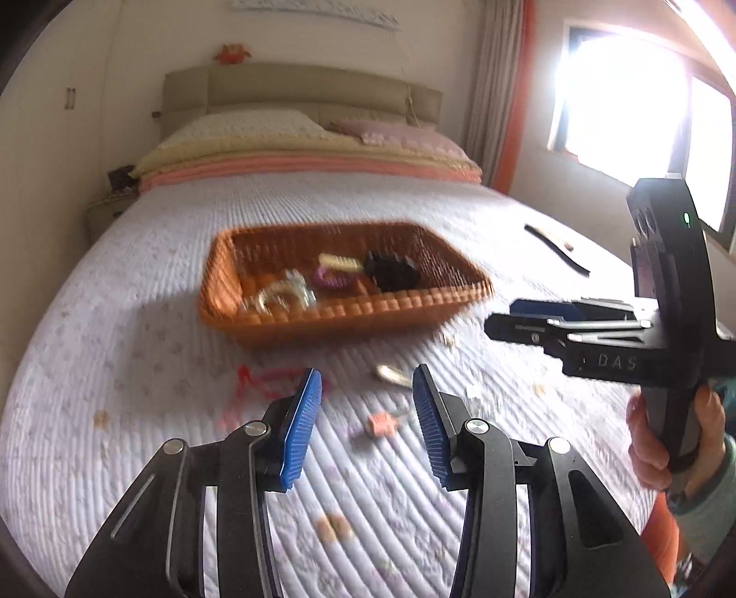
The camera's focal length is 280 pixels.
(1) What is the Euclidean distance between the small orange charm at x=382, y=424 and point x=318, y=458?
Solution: 5.1cm
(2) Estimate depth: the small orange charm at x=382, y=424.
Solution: 18.8cm
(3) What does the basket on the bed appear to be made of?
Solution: The basket appears to be made of a woven material, such as wicker or woven plastic.
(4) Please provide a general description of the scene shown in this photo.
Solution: The photo shows a bedroom in which a container of assorted small items rests on a bed, with a few more items lying loose around it. Gripper jaws extend into view from the bottom edge, and a hand at the right holds another dark gripping device. Pillows and a headboard are visible at the far end of the bed, and bright light enters through a window on the right.
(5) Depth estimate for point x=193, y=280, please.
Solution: 31.5cm
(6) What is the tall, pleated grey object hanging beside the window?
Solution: It is a curtain.
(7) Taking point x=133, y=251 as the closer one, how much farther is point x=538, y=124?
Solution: 112.0cm
